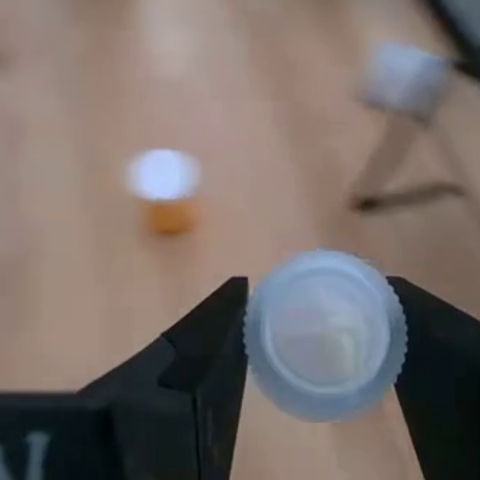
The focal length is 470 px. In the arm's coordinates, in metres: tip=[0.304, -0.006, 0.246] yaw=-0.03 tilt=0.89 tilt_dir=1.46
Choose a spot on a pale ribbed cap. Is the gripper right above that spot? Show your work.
Pale ribbed cap: pixel (327, 333)
Where the gripper would land: (315, 297)
Gap right in the picture ≈ 0.000 m
Gap up in the picture ≈ -0.012 m
Picture right, in the arm's axes = (cos(yaw), sin(yaw)) = (cos(-0.03), sin(-0.03)) = (1.000, -0.030)
Picture up, in the arm's axes = (-sin(yaw), cos(yaw)) = (0.030, 1.000)
Move = gap right · picture right + gap up · picture up = 0.000 · (1.000, -0.030) + (-0.012) · (0.030, 1.000) = (0.000, -0.012) m
New position = tip + move = (0.304, -0.006) + (0.000, -0.012) = (0.304, -0.018) m
Length of the move = √(0.000² + (-0.012)²) = 0.012 m
Lined up (within 0.02 m)? 0.012 < 0.02, so yes
